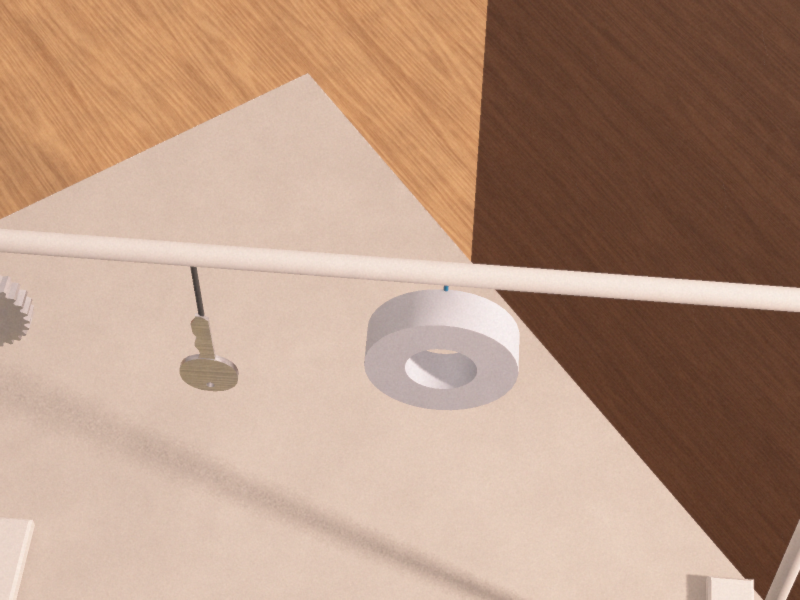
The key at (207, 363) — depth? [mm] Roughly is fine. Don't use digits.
seven hundred sixty millimetres
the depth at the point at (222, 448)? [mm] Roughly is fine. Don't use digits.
one thousand one hundred thirty-seven millimetres
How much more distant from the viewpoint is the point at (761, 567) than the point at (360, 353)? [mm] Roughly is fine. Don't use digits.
three hundred eleven millimetres
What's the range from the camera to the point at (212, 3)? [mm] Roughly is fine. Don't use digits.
two thousand seven hundred eighteen millimetres
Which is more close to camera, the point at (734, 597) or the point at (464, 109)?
the point at (734, 597)
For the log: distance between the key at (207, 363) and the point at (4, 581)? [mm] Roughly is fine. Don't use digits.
three hundred eighty-one millimetres
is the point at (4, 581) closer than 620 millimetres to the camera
no
